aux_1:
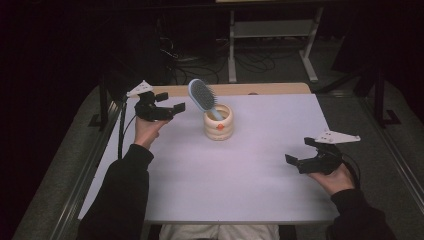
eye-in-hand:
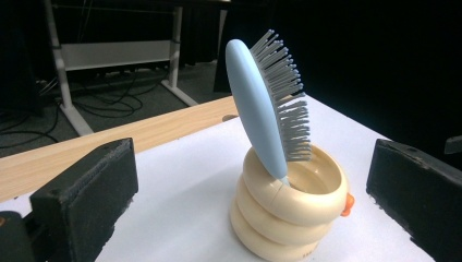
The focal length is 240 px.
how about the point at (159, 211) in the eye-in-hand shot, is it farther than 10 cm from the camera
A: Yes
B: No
A
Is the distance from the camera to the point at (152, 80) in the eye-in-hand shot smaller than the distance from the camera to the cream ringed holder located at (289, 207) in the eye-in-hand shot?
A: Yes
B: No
B
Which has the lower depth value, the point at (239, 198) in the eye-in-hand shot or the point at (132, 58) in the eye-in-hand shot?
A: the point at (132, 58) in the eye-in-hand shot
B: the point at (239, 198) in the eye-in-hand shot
B
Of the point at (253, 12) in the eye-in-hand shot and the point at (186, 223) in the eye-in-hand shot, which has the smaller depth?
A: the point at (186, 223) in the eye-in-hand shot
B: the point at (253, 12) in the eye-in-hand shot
A
